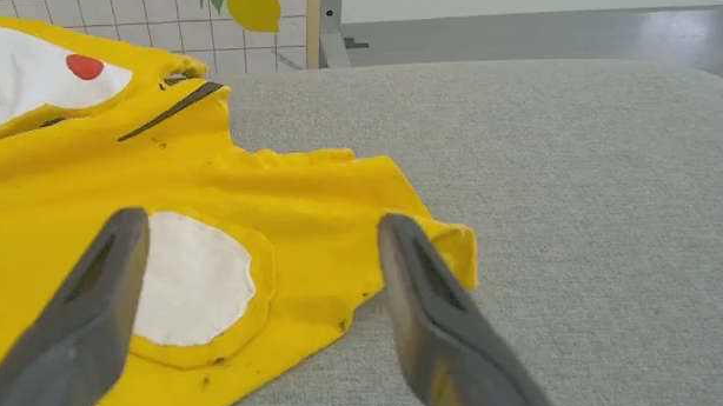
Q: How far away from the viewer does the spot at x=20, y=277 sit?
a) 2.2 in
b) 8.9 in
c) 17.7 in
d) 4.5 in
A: b
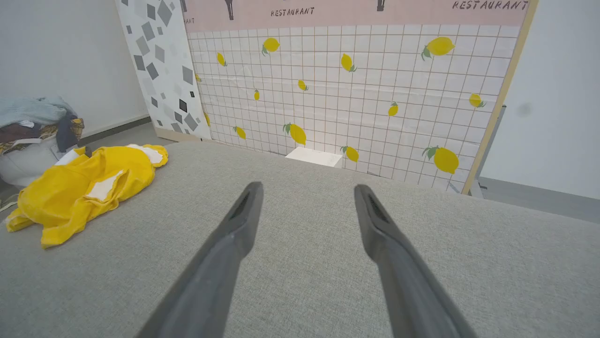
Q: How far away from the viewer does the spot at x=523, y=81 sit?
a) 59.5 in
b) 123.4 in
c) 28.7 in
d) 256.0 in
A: c
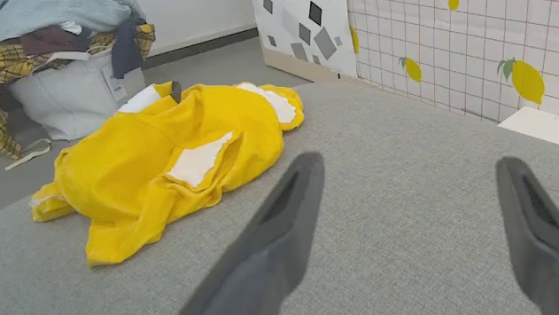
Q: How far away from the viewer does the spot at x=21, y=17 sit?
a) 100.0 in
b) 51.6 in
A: b
